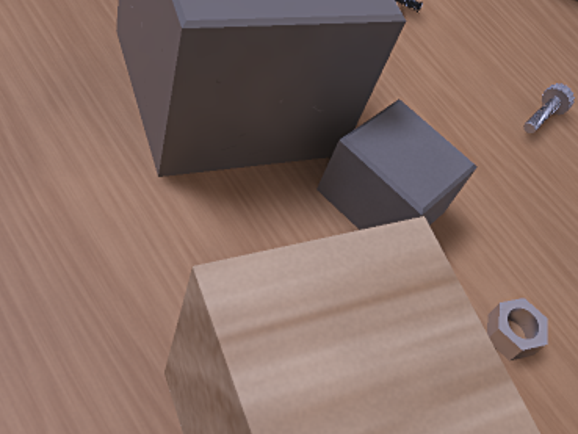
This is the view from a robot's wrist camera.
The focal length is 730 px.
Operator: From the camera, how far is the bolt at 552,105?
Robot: Maybe 8.9 inches.
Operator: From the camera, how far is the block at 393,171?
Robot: Maybe 6.8 inches.
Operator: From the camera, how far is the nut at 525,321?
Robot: Maybe 7.1 inches.
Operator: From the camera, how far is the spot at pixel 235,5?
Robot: Maybe 5.8 inches.
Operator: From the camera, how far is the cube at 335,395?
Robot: Maybe 4.4 inches.
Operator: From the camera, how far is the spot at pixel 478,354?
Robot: Maybe 4.8 inches.
